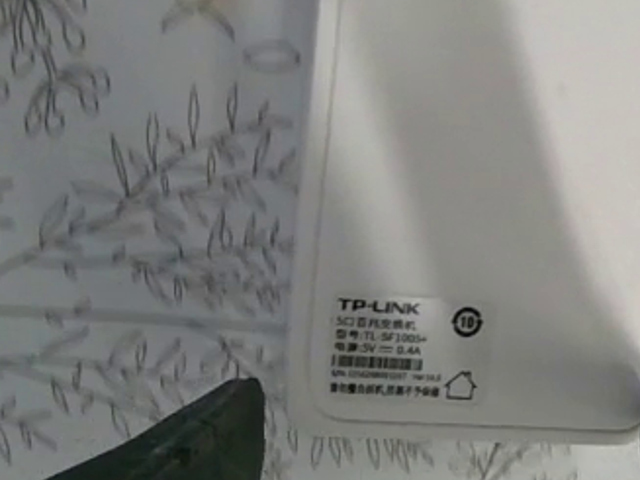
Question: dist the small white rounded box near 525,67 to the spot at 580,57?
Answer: approximately 0.4 inches

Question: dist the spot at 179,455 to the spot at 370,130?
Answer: approximately 2.5 inches

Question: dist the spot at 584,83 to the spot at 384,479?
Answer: approximately 3.4 inches

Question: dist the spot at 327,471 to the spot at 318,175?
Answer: approximately 2.4 inches

